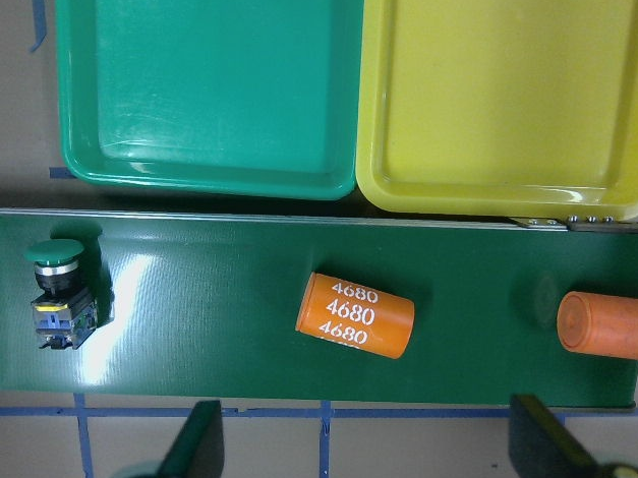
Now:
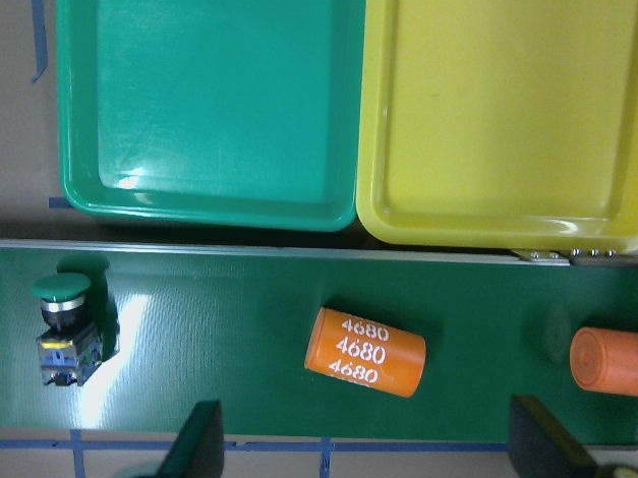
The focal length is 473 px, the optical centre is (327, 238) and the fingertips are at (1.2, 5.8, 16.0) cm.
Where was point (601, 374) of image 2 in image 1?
[586, 336]
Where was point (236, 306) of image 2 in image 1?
[228, 271]
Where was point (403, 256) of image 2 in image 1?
[395, 223]
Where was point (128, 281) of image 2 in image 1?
[121, 247]
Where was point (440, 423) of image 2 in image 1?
[429, 385]
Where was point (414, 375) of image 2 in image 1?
[403, 337]
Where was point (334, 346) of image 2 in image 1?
[324, 308]
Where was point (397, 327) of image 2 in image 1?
[386, 291]
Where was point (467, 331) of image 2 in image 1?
[456, 294]
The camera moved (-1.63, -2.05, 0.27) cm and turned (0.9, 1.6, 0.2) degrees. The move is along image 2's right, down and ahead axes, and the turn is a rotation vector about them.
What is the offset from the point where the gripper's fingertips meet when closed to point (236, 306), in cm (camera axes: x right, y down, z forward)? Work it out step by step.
Same point in image 1: (228, 271)
Lens distortion: small
Corrected for the turn = (228, 271) rotated by (-0.9, -1.6, -0.2) degrees = (214, 279)
Parallax in y = 279 - 306 = -27 px
Pixels from centre = 279 - 238 = 41 px
Depth = (focal length * move down - pixels from centre * move ahead) / parallax = (473 * (-2.05) - 41 * 0.27) / (-27) = (-969.65 - 11.07) / (-27) = -980.72 / (-27) = 36.3 cm
Right of the camera = (x - centre x) * depth / focal length = (236 - 327) * 36.3 / 473 = -7.0 cm
Down from the camera = (y - centre y) * depth / focal length = (306 - 238) * 36.3 / 473 = 5.2 cm
Offset = (right, down, depth) - fingertips = (-7.0, 5.2, 36.3) - (1.2, 5.8, 16.0) = (-8.2, -0.6, 20.3) cm
Is that point where the fingertips would close? no
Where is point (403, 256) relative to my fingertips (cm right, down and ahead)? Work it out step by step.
Same point in image 1: (395, 223)
Lens distortion: small
Corrected for the turn = (395, 223) rotated by (-0.9, -1.6, -0.2) degrees = (382, 230)
Parallax in y = 230 - 256 = -26 px
Pixels from centre = 230 - 238 = -8 px
Depth = (focal length * move down - pixels from centre * move ahead) / parallax = (473 * (-2.05) - (-8) * 0.27) / (-26) = (-969.65 - (-2.16)) / (-26) = -967.49 / (-26) = 37.2 cm
Right of the camera = (x - centre x) * depth / focal length = (403 - 327) * 37.2 / 473 = 6.0 cm
Down from the camera = (y - centre y) * depth / focal length = (256 - 238) * 37.2 / 473 = 1.4 cm
Offset = (right, down, depth) - fingertips = (6.0, 1.4, 37.2) - (1.2, 5.8, 16.0) = (4.8, -4.4, 21.2) cm
Is that point where the fingertips would close? no
